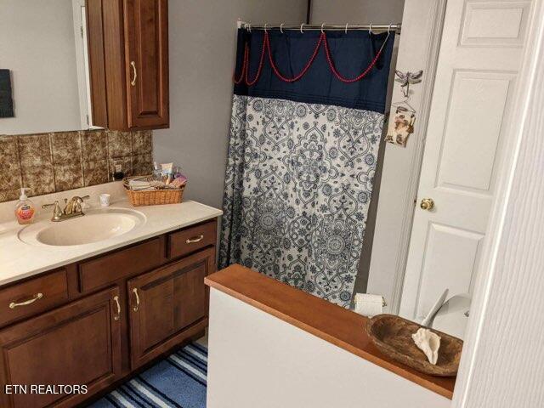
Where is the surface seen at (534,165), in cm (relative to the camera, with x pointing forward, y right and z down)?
(45, 27, -4)

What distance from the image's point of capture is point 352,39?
242 centimetres

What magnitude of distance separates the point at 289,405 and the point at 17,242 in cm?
134

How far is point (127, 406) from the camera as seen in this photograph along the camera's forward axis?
6.75 feet

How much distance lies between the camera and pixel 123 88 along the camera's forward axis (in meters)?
2.08

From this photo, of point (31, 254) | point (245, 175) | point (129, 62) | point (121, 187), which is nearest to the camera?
point (31, 254)

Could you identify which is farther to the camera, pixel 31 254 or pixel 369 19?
pixel 369 19

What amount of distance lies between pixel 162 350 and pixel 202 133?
1332mm

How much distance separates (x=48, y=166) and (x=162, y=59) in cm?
76

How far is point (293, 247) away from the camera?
9.59 feet

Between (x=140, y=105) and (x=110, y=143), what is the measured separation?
33 cm

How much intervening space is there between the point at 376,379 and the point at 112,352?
1491 millimetres

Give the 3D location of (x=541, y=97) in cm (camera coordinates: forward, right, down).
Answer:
(44, 27, -11)

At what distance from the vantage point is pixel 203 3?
8.52 feet

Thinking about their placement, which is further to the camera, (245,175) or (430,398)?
(245,175)

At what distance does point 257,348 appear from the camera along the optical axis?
1129 mm

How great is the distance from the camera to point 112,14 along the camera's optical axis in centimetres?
199

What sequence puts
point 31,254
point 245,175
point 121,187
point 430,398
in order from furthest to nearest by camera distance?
point 245,175, point 121,187, point 31,254, point 430,398

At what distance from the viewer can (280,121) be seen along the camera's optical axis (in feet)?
9.23

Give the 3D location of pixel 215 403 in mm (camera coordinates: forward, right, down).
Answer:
(1289, -165, 582)

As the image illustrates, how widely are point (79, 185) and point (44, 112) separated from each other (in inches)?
15.6

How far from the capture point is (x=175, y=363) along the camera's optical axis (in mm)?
2373

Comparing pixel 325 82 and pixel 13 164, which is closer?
pixel 13 164
